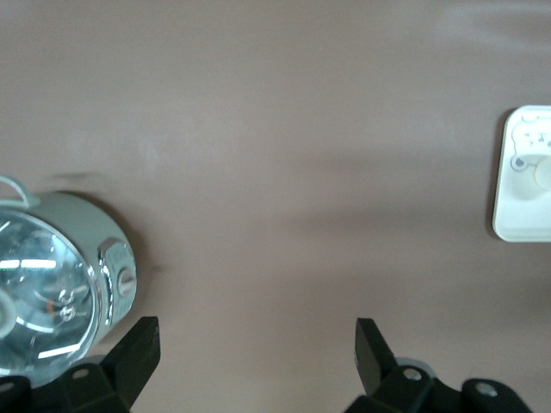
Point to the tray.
(522, 206)
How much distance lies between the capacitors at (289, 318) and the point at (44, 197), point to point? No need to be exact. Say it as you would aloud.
Capacitors not visible
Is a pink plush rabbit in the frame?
Nope
